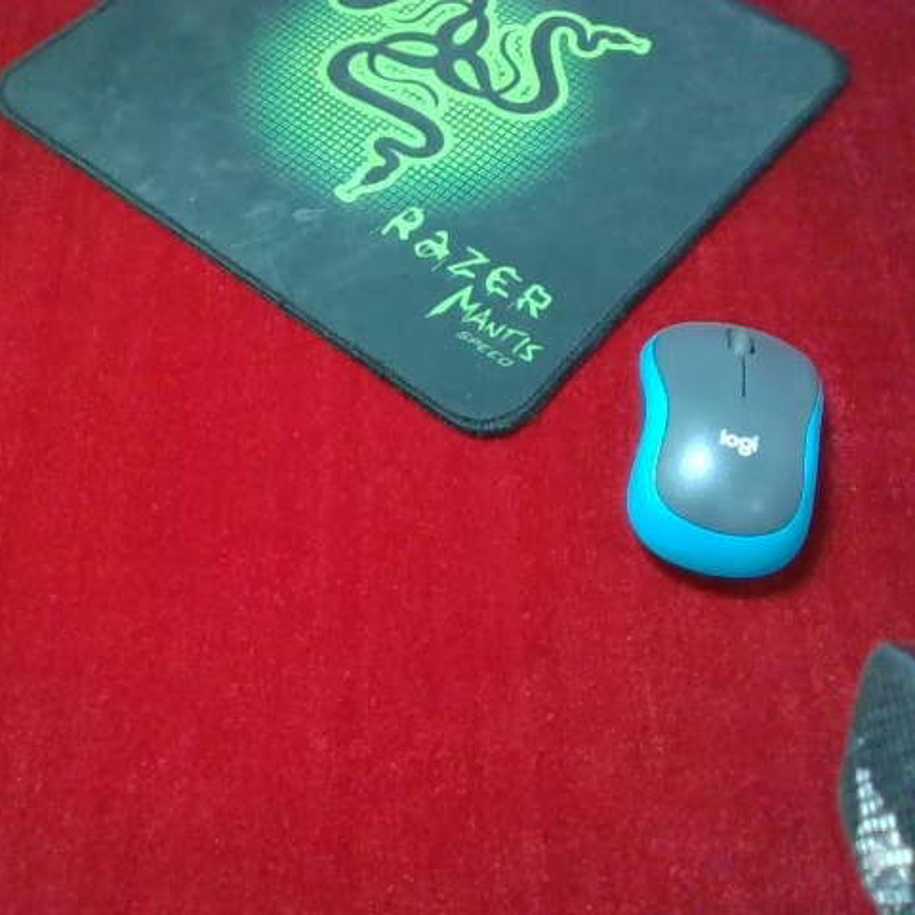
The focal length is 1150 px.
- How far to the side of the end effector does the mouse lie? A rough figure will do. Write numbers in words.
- twelve centimetres to the right
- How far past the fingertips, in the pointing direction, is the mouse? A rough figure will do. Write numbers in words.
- twenty-two centimetres
